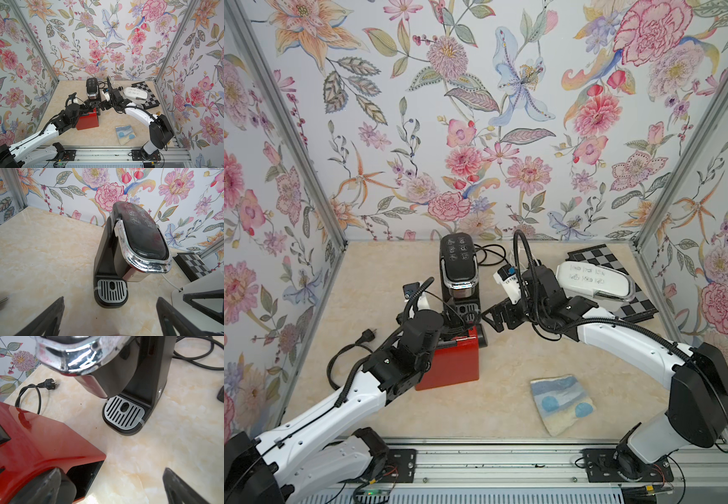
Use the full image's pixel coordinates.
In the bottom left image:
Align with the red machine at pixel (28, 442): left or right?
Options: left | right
left

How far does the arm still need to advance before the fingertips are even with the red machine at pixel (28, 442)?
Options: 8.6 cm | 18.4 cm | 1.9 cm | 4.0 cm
4.0 cm

